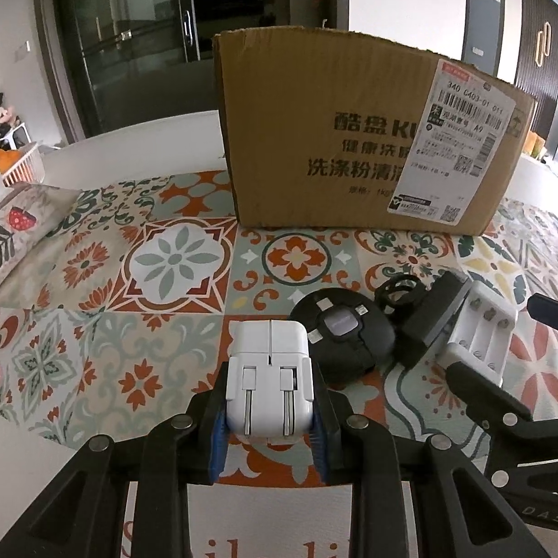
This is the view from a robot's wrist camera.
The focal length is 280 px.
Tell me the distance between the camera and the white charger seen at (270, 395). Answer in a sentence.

The depth is 88 mm.

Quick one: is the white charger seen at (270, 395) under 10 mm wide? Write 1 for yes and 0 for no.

0

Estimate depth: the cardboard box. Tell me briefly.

Approximately 142 mm.

